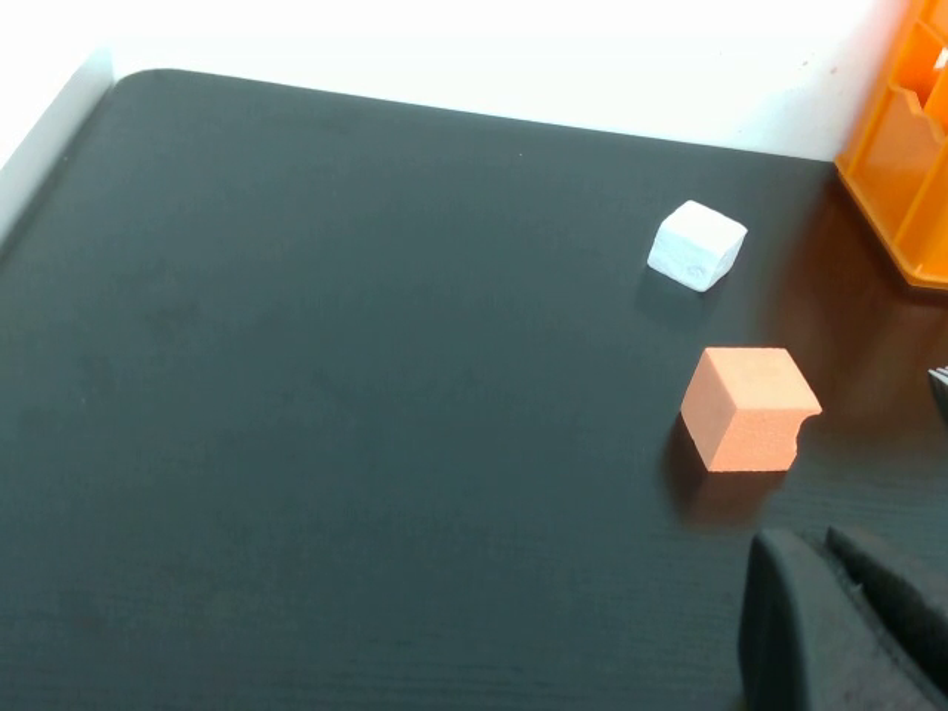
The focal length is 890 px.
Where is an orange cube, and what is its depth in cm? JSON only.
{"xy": [748, 408], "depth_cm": 35.4}
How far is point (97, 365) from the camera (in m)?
0.371
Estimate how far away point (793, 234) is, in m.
0.542
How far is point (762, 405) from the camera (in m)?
0.355
